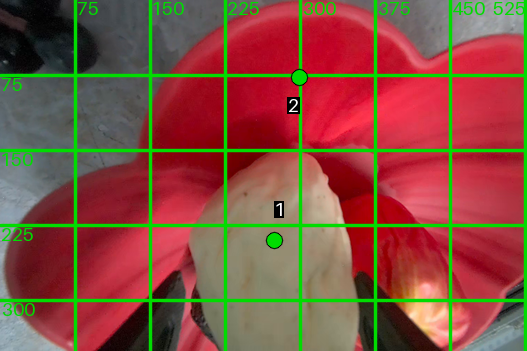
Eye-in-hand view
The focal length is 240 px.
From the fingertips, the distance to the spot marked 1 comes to 29 mm.
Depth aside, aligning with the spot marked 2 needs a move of 11 mm right and 71 mm up.
